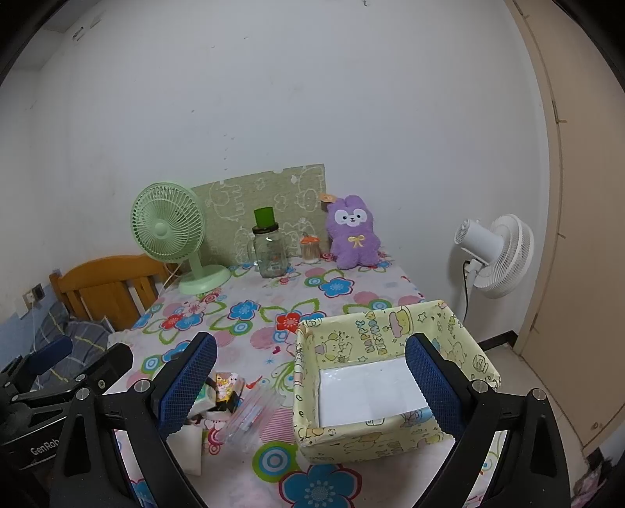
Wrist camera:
1. In a left-right mirrored copy of the photo, which side of the purple plush is the green fan near (168,217) on, left or right?
(A) left
(B) right
(B)
2. If a crop box centered on the white floor fan near (502,249) were slid until it was centered on the purple plush, would it slide left or right?
(A) right
(B) left
(B)
3. Tapping the green fan near (168,217) on its left edge sends it which way, toward the centre or away from the centre of the image?
(A) away from the centre
(B) toward the centre
(B)
